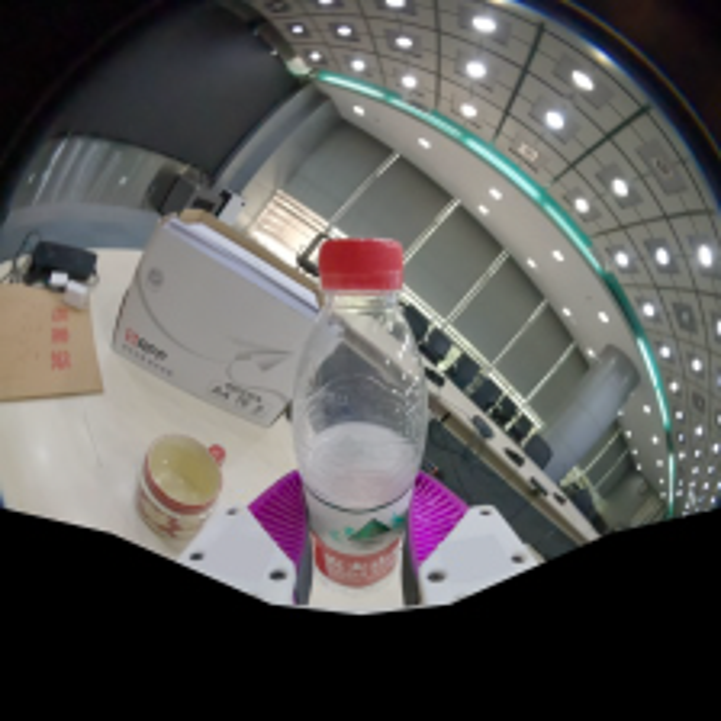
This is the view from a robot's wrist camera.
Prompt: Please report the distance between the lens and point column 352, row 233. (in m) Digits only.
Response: 4.53

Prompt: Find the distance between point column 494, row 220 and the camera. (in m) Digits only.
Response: 3.80

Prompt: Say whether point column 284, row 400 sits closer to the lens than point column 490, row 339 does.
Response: Yes.

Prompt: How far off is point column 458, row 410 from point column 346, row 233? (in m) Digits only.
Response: 3.86

